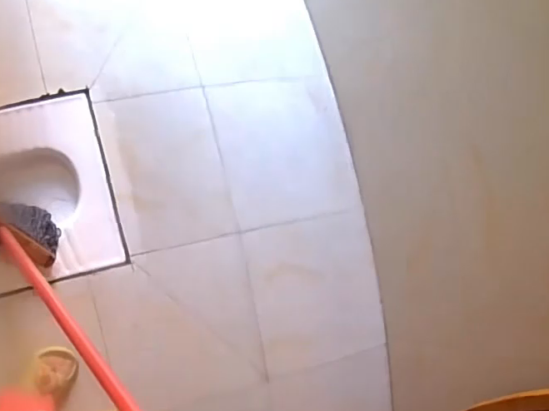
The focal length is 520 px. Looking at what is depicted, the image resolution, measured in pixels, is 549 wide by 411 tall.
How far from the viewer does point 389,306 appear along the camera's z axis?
1.50 metres

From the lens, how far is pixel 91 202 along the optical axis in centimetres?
122.6

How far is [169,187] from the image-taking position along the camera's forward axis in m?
1.30

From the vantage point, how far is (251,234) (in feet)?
4.52

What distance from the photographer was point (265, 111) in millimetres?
1455

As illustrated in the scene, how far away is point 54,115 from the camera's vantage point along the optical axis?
1206 millimetres

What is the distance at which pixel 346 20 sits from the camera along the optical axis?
4.730 feet

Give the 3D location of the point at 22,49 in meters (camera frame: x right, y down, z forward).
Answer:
(-0.616, -0.441, 1.195)

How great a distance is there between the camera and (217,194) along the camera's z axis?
136.1 centimetres

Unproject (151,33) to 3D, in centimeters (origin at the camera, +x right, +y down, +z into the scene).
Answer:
(-30.6, -48.5, 134.3)

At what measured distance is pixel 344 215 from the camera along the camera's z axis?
5.014 ft
